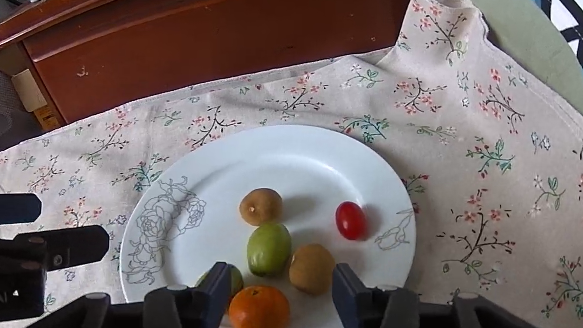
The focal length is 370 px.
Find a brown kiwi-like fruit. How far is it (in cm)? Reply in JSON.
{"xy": [260, 207], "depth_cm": 24.6}
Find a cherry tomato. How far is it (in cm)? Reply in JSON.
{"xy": [352, 223], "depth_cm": 23.2}
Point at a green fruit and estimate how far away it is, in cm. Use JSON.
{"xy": [269, 243], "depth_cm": 22.2}
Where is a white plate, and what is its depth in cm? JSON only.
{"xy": [185, 225], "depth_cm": 27.3}
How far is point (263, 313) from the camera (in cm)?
19.0
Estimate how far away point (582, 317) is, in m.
0.165
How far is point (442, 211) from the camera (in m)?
0.247
